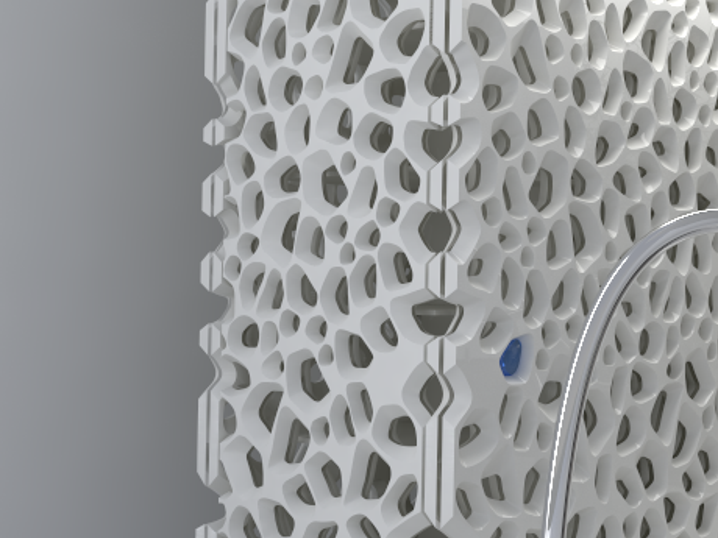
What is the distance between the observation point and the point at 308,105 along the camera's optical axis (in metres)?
4.82

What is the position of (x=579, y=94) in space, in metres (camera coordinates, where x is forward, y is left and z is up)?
(4.94, -0.79, 0.62)

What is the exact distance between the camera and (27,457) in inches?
230

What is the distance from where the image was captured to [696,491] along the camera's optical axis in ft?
17.9

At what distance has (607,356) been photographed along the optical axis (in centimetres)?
499

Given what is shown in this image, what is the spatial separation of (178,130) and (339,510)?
2.39 meters

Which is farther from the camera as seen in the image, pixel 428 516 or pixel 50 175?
pixel 50 175

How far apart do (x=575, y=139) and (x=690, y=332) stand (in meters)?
1.02

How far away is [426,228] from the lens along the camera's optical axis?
567 cm

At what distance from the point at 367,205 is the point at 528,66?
29.3 inches

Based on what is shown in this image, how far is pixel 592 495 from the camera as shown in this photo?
4884 mm

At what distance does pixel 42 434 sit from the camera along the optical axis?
19.4ft

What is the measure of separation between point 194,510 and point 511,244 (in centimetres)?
261

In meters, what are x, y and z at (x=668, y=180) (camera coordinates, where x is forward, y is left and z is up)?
(5.23, -1.17, 0.34)

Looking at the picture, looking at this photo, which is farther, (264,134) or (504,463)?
(264,134)

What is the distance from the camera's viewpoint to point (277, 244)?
4978 millimetres

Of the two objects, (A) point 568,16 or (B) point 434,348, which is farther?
(A) point 568,16

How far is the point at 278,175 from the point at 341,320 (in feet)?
2.03

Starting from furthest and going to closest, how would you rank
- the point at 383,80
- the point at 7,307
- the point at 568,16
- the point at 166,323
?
the point at 166,323, the point at 7,307, the point at 568,16, the point at 383,80

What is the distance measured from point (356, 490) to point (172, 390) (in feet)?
6.36

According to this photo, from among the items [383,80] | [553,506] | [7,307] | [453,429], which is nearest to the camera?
[553,506]

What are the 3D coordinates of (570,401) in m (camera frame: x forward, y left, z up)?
(3.30, -0.50, -0.32)

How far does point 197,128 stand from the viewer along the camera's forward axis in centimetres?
650
